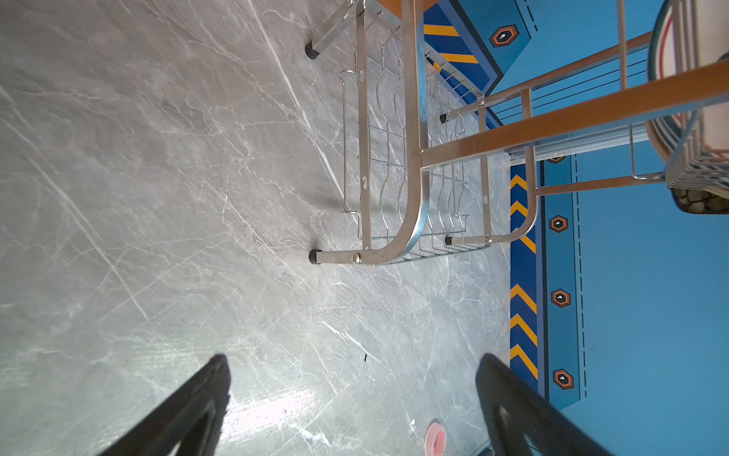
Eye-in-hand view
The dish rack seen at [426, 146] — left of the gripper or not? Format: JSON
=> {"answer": false}
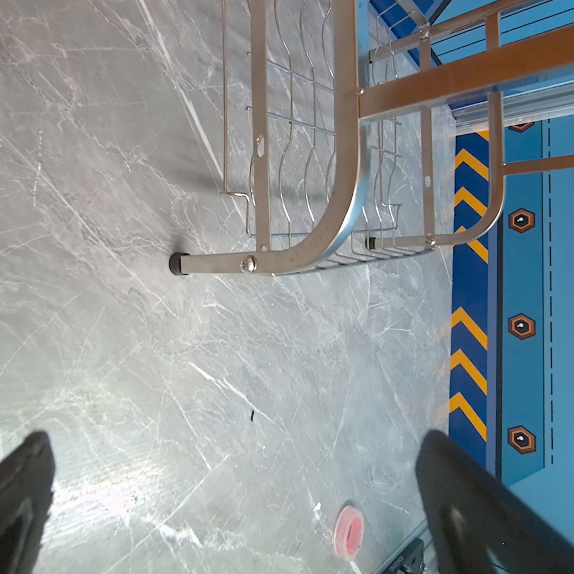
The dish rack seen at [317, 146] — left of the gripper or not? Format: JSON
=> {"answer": false}
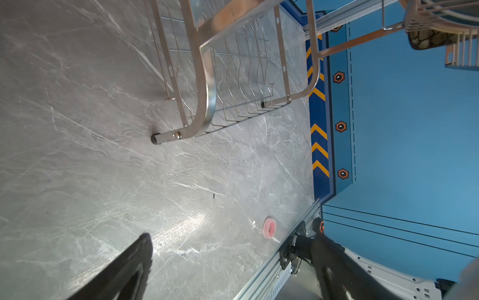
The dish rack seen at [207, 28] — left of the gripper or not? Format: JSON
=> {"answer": true}
